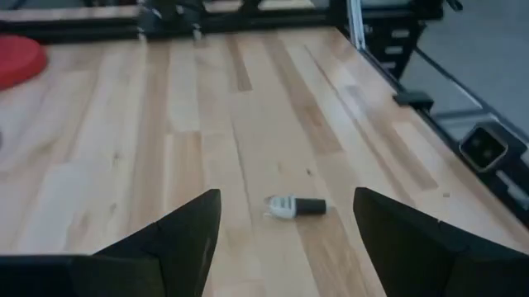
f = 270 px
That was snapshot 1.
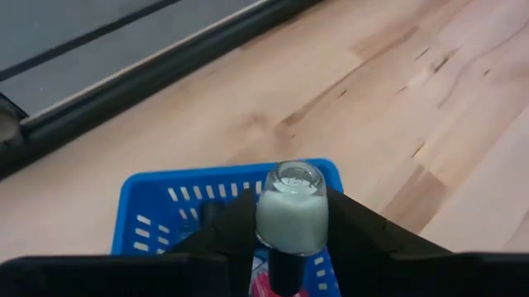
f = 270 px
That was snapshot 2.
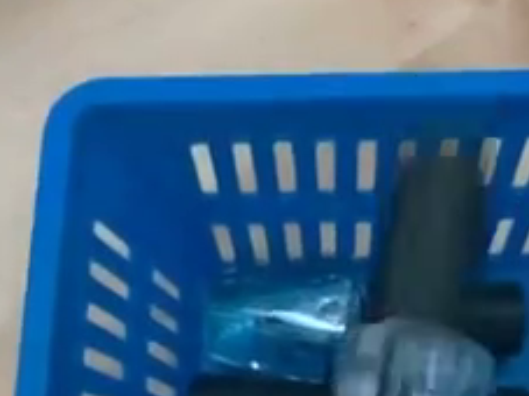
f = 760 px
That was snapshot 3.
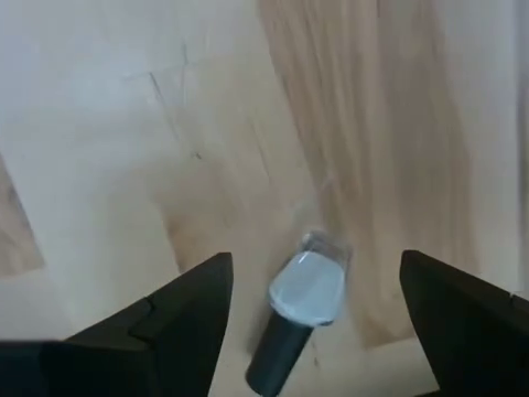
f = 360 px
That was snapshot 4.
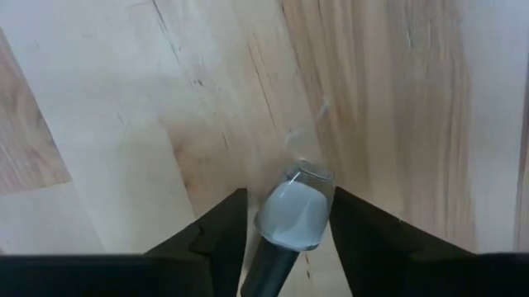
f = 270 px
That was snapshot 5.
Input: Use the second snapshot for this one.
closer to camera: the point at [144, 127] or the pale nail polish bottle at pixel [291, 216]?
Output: The pale nail polish bottle at pixel [291, 216] is closest.
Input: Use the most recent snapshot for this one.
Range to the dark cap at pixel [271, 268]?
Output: Depth: 0.099m.
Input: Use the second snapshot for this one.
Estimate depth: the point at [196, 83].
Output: The point at [196, 83] sits about 0.245m away.
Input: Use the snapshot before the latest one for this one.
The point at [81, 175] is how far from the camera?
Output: 0.125m from the camera.
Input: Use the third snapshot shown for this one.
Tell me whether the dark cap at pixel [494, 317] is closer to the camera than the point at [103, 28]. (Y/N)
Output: Y
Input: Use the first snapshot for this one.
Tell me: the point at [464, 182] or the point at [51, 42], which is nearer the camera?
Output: That's the point at [464, 182].
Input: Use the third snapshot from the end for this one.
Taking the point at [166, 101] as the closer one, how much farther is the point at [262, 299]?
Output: About 0.029m.
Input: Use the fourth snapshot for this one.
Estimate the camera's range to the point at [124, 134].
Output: 0.122m, roughly.
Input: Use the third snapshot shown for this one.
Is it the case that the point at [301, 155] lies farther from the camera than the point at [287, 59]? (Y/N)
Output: N
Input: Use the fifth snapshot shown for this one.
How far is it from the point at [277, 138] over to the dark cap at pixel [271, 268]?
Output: Looks like 0.049m.
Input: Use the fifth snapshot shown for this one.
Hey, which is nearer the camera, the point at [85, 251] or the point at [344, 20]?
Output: The point at [344, 20] is closest.
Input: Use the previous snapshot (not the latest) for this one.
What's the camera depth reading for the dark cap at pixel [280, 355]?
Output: Looks like 0.135m.
